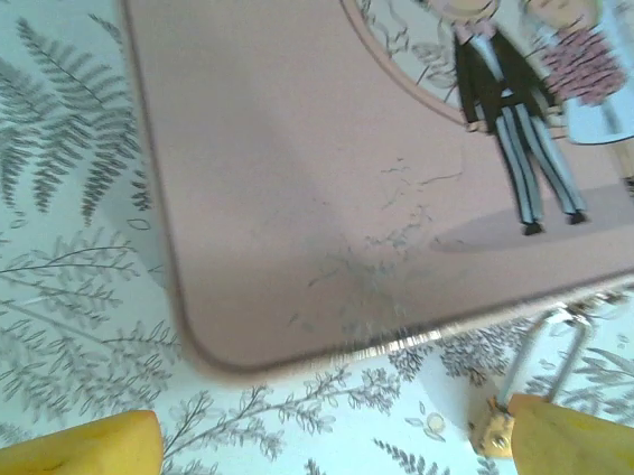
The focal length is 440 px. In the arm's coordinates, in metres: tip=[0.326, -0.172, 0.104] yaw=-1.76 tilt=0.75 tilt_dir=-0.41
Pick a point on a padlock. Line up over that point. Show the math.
Padlock: pixel (492, 428)
Going straight down, the gripper lands at: (292, 411)
Offset right in the image ≈ 0.079 m
Offset up in the image ≈ -0.007 m
Image right, in the arm's axes = (cos(yaw), sin(yaw)) = (cos(-1.76), sin(-1.76)) = (-0.188, -0.982)
Image up, in the arm's axes = (-sin(yaw), cos(yaw)) = (0.982, -0.188)
Move = offset right × image right + offset up × image up = 0.079 × (-0.188, -0.982) + (-0.007) × (0.982, -0.188) = (-0.022, -0.076) m
New position = tip + move = (0.326, -0.172) + (-0.022, -0.076) = (0.304, -0.248) m
Length of the move = √((-0.022)² + (-0.076)²) = 0.079 m
Lined up before the move (within 0.02 m)? 0.079 ≥ 0.02, so no
